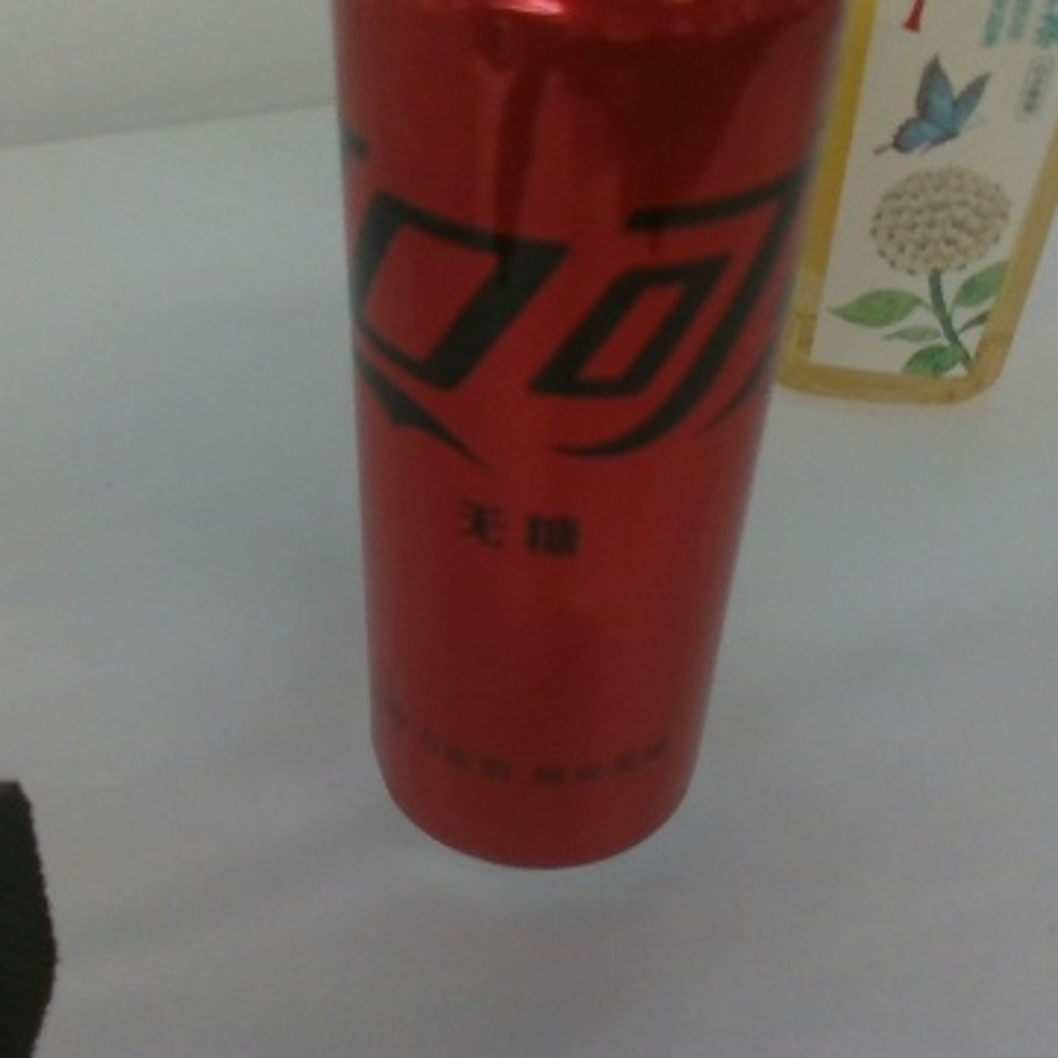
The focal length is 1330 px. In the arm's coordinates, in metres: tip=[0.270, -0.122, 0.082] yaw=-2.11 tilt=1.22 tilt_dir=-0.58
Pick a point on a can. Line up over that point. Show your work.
Can: pixel (565, 442)
Spot straight below the gripper: below the picture
Gap right in the picture ≈ 0.003 m
Gap up in the picture ≈ 0.057 m
Picture right, in the arm's axes = (cos(yaw), sin(yaw)) = (cos(-2.11), sin(-2.11)) = (-0.513, -0.858)
Picture up, in the arm's axes = (-sin(yaw), cos(yaw)) = (0.858, -0.513)
Move = gap right × picture right + gap up × picture up = 0.003 × (-0.513, -0.858) + 0.057 × (0.858, -0.513) = (0.047, -0.032) m
New position = tip + move = (0.270, -0.122) + (0.047, -0.032) = (0.317, -0.154) m
Distance to move = √(0.047² + (-0.032)²) = 0.057 m
Lined up before moving (within 0.02 m)? 0.057 ≥ 0.02, so no
